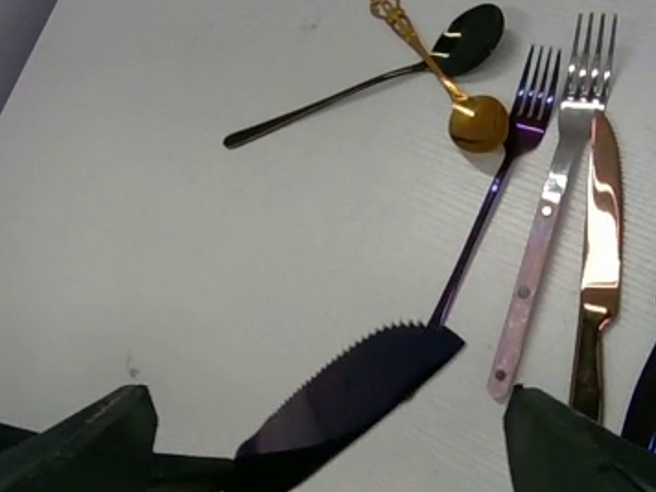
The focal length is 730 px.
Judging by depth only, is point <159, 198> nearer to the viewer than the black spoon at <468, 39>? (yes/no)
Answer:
no
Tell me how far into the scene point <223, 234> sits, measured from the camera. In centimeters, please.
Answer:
I'd estimate 50.4 cm.
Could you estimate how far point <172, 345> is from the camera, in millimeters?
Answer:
Its depth is about 498 mm.
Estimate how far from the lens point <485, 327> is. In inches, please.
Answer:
It's roughly 15.7 in from the lens.
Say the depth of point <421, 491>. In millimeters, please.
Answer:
It's 389 mm away.
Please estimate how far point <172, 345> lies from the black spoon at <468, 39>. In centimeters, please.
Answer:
About 27.6 cm.
